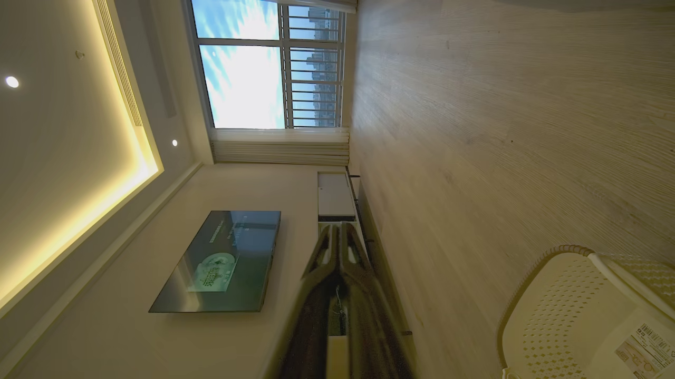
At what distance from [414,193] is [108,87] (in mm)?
3404

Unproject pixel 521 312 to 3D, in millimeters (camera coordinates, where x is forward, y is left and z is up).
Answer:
(444, -322, -214)

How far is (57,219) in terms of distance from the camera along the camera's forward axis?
2.170 m

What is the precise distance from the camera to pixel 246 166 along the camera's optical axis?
4.082 meters

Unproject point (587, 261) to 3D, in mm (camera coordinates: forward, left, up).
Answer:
(364, -362, -104)

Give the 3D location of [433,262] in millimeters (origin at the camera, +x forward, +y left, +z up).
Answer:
(1149, -430, -325)

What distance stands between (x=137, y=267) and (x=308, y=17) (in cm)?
366.2

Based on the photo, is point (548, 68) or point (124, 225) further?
point (124, 225)

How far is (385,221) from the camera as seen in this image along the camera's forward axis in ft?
6.406

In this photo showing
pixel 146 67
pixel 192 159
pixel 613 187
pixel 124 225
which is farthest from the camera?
pixel 192 159

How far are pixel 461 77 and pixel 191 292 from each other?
6.993 ft

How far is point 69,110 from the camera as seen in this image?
2.328 metres

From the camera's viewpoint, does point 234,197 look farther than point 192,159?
No

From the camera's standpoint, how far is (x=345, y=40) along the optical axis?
3.491 m

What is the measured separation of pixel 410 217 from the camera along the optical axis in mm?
1443

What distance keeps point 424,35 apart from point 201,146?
3.874 meters

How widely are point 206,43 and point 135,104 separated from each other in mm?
1589

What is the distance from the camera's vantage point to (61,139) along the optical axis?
225.0cm

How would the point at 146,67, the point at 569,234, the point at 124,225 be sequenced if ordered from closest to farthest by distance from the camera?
the point at 569,234 → the point at 124,225 → the point at 146,67

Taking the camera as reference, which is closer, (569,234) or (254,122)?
(569,234)

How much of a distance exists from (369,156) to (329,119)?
1836 millimetres

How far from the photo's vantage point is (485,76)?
0.767 metres

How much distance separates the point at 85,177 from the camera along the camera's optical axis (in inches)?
96.81
